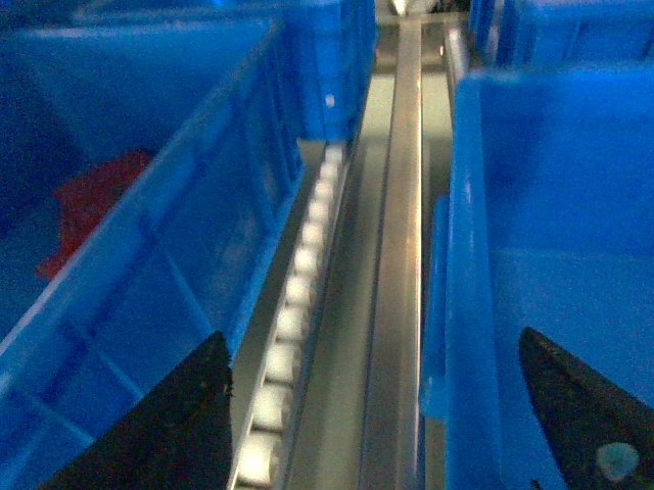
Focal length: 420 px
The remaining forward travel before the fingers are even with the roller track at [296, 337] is 186 mm.
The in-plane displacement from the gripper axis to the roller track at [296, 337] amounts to 41 mm left and 165 mm down.
